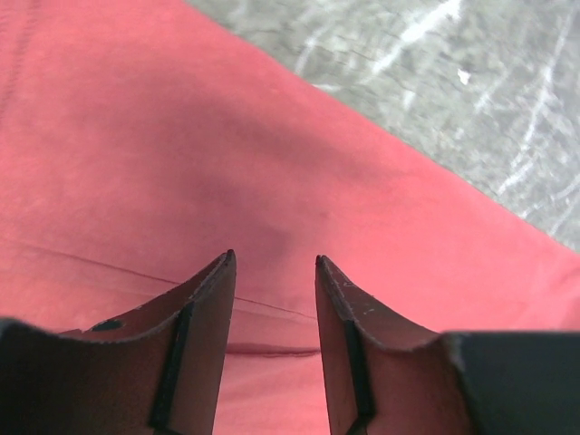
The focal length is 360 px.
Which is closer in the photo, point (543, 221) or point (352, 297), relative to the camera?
point (352, 297)

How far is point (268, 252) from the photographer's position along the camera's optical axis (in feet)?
0.636

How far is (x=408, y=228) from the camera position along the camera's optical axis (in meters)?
0.236

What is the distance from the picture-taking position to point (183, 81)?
147mm

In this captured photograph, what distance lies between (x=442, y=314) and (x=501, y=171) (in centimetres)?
12.3

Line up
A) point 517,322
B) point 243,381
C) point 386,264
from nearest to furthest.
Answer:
point 243,381 < point 386,264 < point 517,322

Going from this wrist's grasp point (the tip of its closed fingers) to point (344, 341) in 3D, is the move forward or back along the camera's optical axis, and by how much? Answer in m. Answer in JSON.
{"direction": "back", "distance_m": 0.076}

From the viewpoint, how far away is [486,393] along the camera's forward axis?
0.098ft

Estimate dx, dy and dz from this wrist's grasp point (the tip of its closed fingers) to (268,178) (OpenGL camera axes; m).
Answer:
(-0.004, 0.039, -0.030)

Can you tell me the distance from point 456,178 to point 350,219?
84mm

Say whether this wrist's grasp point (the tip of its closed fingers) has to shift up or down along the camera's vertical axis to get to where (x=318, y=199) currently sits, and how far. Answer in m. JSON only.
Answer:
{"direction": "up", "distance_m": 0.029}

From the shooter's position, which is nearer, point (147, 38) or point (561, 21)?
point (147, 38)

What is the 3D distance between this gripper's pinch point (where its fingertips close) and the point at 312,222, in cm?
5.6

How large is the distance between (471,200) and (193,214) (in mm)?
199

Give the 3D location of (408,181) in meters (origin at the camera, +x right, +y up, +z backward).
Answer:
(0.074, 0.023, -0.218)

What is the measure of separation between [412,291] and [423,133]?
11.6 cm

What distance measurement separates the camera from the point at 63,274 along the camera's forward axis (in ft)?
0.494

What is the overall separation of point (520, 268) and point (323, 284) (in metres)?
0.289

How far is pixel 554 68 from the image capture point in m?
0.257

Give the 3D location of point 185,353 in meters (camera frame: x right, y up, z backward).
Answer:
(-0.024, -0.031, -0.081)

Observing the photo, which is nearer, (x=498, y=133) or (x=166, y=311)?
(x=166, y=311)

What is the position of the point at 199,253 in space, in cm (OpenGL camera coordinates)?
(-4.4, -1.7, -17.6)

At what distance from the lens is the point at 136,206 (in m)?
0.155

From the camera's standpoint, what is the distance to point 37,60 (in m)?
0.124

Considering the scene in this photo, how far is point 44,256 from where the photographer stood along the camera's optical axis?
0.475ft

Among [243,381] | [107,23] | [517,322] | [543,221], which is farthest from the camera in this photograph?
[517,322]

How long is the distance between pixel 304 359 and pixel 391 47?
19.3cm
